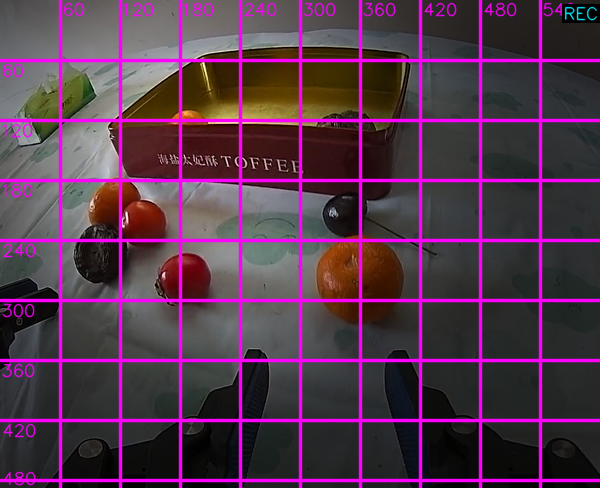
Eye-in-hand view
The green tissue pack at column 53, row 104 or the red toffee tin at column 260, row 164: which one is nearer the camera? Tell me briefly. The red toffee tin, I think.
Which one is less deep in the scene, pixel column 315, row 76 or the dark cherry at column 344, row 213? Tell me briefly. The nearer one is the dark cherry at column 344, row 213.
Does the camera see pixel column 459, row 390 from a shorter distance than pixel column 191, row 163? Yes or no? yes
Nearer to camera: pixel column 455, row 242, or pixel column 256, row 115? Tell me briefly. It looks like pixel column 455, row 242 is nearer.
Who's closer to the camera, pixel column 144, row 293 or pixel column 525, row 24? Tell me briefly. Pixel column 144, row 293 is closer to the camera.
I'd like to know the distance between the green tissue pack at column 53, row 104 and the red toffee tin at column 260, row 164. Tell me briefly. ~440 millimetres
